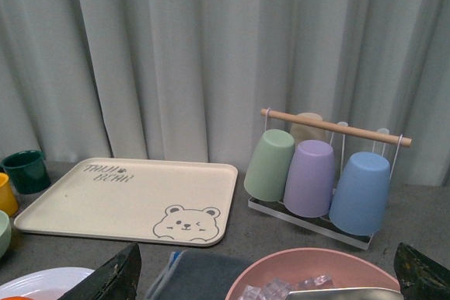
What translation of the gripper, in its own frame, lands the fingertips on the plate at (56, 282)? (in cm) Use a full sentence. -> It's 25.1 centimetres to the left, 25.6 centimetres down and 21.3 centimetres forward in the gripper's frame.
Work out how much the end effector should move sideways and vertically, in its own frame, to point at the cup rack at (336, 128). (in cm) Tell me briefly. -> Shift 15.3 centimetres to the right and 10.6 centimetres down.
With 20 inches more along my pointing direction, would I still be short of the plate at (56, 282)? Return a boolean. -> false
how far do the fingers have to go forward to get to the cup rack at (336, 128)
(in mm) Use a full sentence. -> The axial distance from the jaws to the cup rack at (336, 128) is 397 millimetres.
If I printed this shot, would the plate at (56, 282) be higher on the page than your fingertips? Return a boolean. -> False.
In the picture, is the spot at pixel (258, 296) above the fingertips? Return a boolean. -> False.
